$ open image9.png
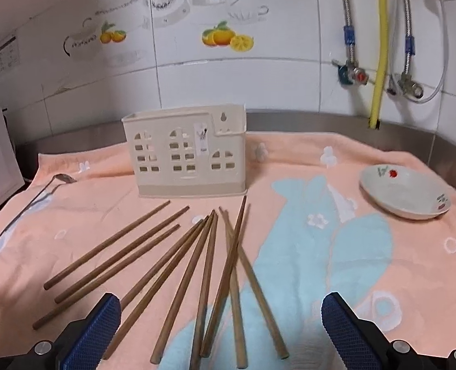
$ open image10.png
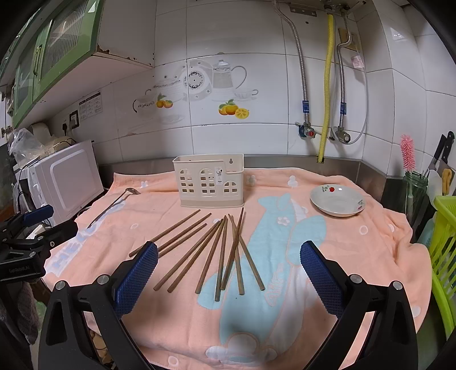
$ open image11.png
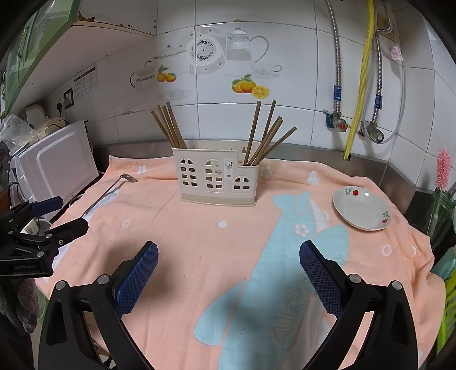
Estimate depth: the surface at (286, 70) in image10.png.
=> Close to 446 millimetres.
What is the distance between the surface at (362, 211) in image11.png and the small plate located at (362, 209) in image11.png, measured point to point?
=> The distance is about 8 millimetres.
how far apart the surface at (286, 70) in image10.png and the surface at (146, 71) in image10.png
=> About 493 millimetres, straight-line.
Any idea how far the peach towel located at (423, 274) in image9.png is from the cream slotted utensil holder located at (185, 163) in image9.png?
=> Roughly 379 millimetres in a straight line.
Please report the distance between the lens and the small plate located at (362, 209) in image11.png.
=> Depth: 376 millimetres.
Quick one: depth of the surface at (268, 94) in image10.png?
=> It's about 494 millimetres away.
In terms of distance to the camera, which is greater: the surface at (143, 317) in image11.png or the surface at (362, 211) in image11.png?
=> It would be the surface at (362, 211) in image11.png.
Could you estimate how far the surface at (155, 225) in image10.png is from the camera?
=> Estimated at 439 millimetres.
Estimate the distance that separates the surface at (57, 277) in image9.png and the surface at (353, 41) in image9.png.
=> It comes to 615 millimetres.
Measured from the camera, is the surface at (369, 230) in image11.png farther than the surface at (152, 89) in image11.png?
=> No.
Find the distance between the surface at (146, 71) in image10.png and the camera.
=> Roughly 477 millimetres.
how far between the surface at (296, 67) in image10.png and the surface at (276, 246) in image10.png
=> That's roughly 549 millimetres.
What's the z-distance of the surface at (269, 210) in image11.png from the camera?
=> Its depth is about 412 millimetres.
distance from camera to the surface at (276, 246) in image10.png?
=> 355 millimetres.
